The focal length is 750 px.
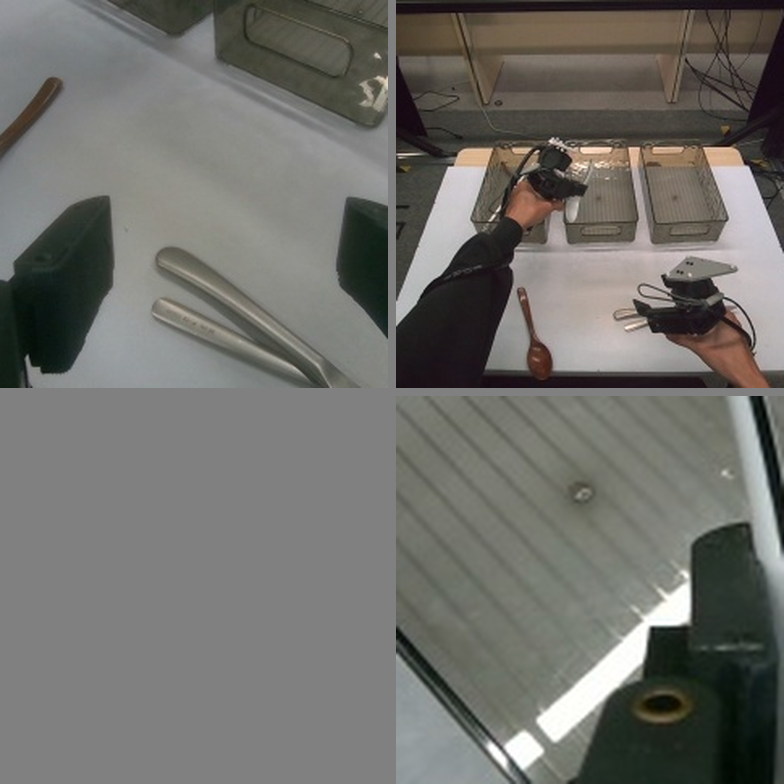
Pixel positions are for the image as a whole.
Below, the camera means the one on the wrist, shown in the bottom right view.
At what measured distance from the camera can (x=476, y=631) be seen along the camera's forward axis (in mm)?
242

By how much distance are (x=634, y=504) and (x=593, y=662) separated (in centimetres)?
5.7

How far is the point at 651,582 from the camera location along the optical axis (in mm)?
246

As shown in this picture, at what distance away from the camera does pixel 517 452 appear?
265 millimetres

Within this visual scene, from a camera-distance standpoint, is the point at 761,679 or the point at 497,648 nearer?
the point at 761,679

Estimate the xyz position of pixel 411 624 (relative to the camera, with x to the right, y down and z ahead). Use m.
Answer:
(-0.054, 0.010, 0.244)

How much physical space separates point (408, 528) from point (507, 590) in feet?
0.130

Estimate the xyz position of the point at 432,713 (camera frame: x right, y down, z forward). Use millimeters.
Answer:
(-46, 36, 236)

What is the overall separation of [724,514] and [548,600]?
0.067 m

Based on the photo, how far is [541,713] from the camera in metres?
0.232

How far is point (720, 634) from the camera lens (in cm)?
8.1

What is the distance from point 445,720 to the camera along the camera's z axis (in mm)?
235

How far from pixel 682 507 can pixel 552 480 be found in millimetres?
46

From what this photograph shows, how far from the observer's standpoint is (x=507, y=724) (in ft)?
0.760

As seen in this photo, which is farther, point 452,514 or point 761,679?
point 452,514

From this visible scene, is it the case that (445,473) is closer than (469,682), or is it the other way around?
(469,682)

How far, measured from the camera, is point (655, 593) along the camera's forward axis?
245 mm
